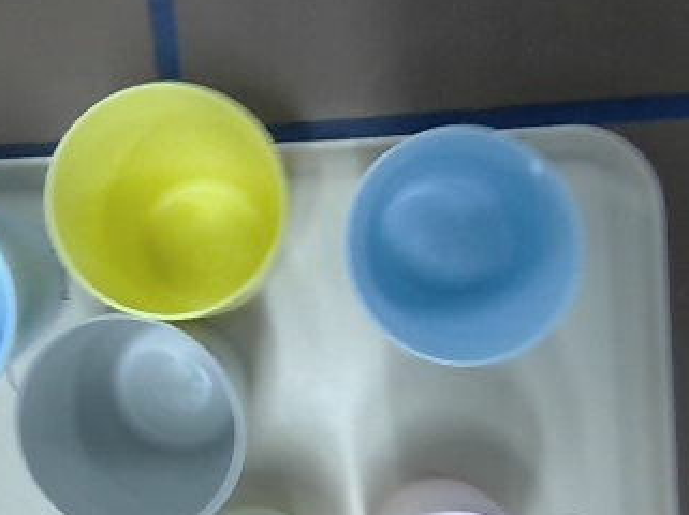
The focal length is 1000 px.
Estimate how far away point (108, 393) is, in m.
0.389
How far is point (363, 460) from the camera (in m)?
0.407
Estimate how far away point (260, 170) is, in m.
0.346
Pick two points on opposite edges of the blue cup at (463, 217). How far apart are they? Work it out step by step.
True span ≈ 7.7 cm
Opposite edges: (463, 127), (463, 365)
Span in pixels = 365 − 127 = 238 px
